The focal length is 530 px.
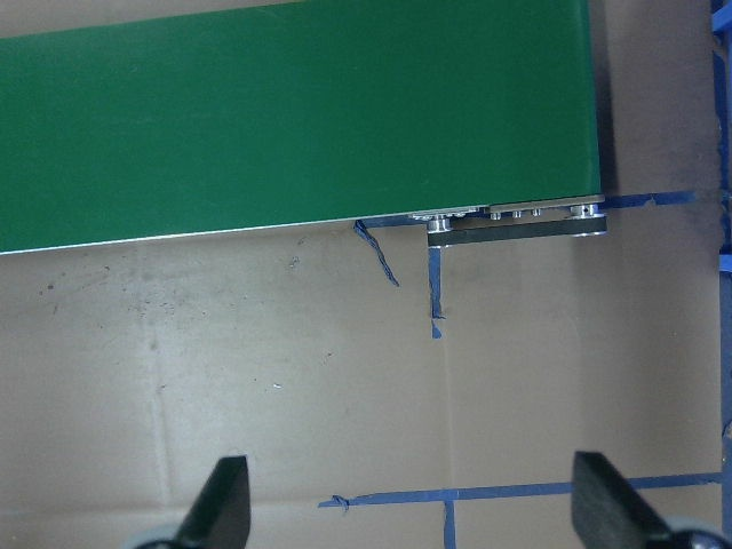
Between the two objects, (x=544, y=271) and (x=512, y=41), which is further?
(x=544, y=271)

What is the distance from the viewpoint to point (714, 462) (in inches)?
17.66

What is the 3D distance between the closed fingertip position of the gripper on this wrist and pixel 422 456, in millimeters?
316

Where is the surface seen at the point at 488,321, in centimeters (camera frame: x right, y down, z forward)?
(10.1, 4.0, 44.6)

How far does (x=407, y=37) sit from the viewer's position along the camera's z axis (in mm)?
363

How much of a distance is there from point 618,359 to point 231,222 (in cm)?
33.1

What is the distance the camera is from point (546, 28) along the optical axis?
0.359 m

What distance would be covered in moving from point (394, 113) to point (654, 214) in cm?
23.4

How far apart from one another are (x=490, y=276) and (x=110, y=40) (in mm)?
334

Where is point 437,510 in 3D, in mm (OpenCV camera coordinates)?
(60, 205, 461)

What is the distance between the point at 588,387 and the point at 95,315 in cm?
42.5

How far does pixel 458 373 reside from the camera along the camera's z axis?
1.480 ft

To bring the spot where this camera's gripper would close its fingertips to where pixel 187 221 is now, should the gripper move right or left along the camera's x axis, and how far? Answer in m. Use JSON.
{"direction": "left", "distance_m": 0.140}

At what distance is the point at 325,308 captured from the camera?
0.451 meters

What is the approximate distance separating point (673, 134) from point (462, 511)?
1.181ft

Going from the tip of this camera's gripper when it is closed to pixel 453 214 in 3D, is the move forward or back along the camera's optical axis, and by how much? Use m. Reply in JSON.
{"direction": "forward", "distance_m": 0.218}

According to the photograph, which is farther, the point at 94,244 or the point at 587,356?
the point at 587,356

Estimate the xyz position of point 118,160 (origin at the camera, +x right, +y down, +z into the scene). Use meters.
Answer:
(-0.177, -0.081, 0.377)

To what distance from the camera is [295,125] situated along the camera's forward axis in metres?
0.370

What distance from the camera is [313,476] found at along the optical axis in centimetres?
46.3

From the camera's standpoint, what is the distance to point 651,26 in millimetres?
421

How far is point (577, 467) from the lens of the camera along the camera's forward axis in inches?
5.55

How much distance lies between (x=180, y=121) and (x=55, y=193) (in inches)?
4.12

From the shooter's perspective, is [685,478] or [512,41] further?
[685,478]

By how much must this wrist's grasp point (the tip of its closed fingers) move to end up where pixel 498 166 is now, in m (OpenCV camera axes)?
(0.077, -0.132, 0.205)
